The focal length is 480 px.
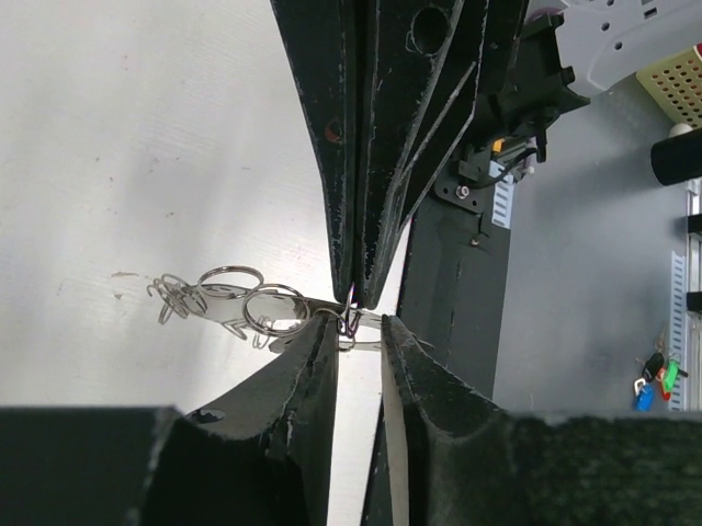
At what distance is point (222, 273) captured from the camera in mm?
381

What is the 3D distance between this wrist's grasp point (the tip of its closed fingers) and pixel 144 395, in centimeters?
25.9

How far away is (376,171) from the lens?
0.12 metres

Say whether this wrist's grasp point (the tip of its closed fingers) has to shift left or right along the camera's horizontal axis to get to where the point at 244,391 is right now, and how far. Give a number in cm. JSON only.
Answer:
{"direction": "left", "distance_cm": 2.2}

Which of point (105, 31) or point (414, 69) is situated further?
point (105, 31)

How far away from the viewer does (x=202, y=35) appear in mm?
401

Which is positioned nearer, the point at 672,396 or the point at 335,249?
the point at 335,249

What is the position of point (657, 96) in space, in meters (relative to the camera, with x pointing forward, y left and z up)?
(0.722, -0.477, 0.258)

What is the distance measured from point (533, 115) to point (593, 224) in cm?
24.7

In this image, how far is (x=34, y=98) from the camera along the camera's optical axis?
1.108 feet

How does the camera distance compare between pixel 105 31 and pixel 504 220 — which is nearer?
pixel 105 31

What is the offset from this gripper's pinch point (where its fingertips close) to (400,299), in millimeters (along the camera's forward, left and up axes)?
(309, -46, -16)

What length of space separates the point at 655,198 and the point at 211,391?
0.69 m

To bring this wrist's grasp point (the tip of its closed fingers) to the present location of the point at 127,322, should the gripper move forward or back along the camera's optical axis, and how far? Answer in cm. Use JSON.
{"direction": "forward", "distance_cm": 19.7}

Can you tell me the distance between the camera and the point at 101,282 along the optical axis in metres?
0.34

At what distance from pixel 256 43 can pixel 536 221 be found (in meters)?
0.37

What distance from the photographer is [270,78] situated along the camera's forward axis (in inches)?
16.71

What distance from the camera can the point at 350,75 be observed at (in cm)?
11.4

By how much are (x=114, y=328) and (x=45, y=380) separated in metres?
0.05

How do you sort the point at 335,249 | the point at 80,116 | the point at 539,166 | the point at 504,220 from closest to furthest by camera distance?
the point at 335,249, the point at 80,116, the point at 504,220, the point at 539,166

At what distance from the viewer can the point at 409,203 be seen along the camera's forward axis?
159 millimetres

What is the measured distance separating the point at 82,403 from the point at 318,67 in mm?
311

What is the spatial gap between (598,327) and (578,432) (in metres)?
0.64

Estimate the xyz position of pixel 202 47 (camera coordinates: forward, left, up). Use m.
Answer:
(0.399, 0.124, 0.179)

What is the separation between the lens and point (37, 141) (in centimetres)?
33.5

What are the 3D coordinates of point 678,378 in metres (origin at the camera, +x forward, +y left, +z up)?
(0.670, -0.475, -0.168)

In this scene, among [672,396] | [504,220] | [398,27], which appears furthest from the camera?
[672,396]
